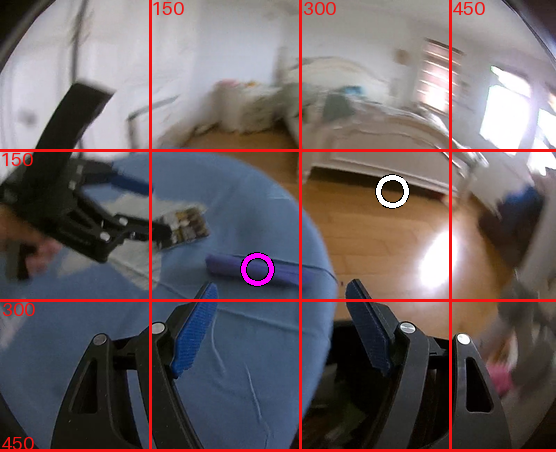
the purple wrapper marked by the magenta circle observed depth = 18.7 centimeters.
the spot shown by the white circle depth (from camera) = 169.9 centimeters.
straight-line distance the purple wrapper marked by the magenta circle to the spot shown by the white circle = 187.0 centimeters.
